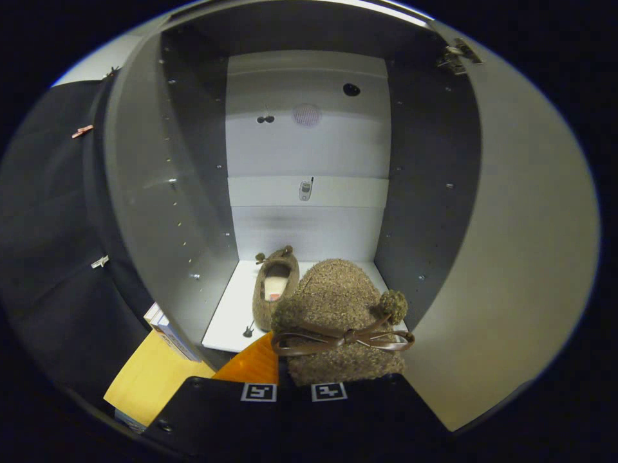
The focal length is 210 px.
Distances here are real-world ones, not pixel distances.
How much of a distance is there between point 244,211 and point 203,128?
0.741 ft

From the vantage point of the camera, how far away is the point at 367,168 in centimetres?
40.4

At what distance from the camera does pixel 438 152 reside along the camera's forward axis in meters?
0.227

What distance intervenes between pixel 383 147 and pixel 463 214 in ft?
0.849

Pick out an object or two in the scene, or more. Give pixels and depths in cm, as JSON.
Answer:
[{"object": "cabinet", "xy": [304, 154], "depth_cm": 39.4}, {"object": "shelf", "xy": [231, 314], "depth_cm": 31.5}]

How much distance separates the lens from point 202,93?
0.790ft

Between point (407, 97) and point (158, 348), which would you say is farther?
point (158, 348)

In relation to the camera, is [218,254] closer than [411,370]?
No

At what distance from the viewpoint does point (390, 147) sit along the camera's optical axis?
1.250ft

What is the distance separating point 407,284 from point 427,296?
6.7cm

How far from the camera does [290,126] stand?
36.8 cm

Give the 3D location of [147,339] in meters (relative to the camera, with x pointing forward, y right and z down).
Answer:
(0.478, -0.562, 0.434)

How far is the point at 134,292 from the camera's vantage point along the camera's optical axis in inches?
25.22

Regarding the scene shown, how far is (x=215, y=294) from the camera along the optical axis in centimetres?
33.7

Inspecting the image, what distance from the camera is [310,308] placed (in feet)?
0.392

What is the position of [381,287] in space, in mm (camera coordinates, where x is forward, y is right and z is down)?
(401, 150, 130)

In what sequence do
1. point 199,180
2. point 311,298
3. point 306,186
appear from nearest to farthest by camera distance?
point 311,298
point 199,180
point 306,186

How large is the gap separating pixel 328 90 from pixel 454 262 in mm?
409
